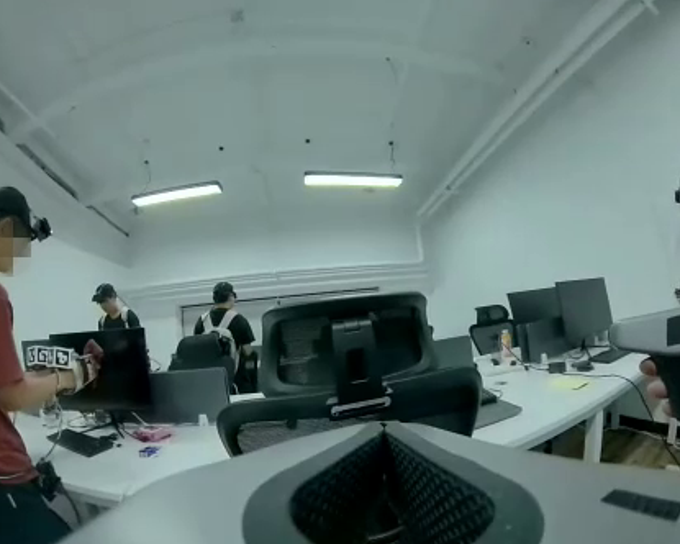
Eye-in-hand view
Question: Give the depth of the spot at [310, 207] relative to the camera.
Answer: 434.9 cm

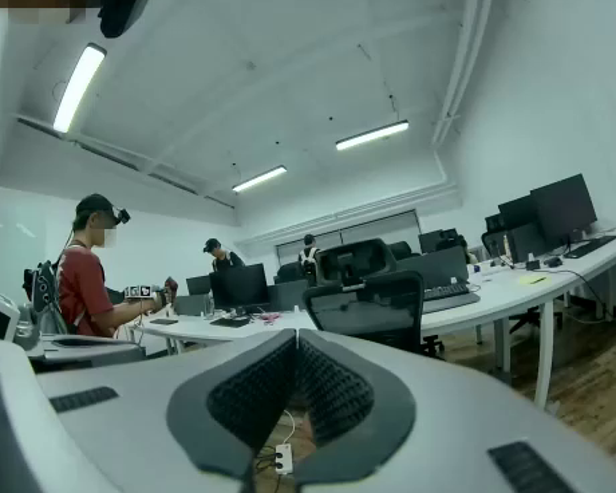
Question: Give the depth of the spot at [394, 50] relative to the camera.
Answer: 187.3 cm

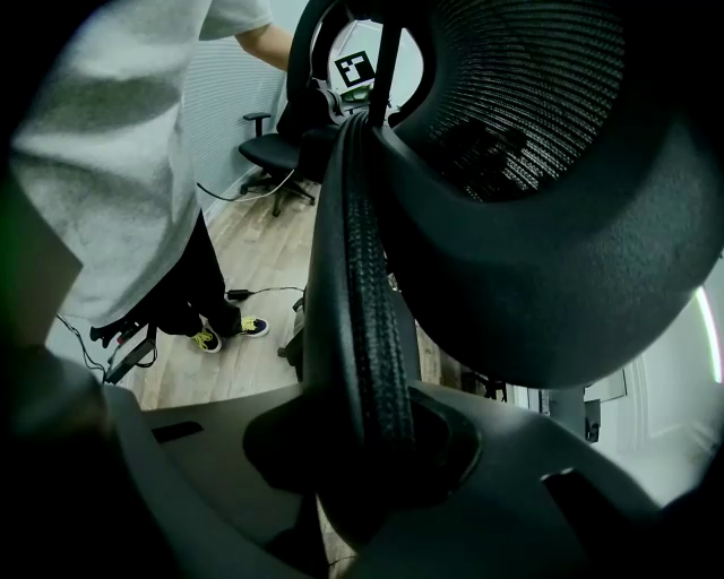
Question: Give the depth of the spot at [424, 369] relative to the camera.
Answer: 129.0 cm

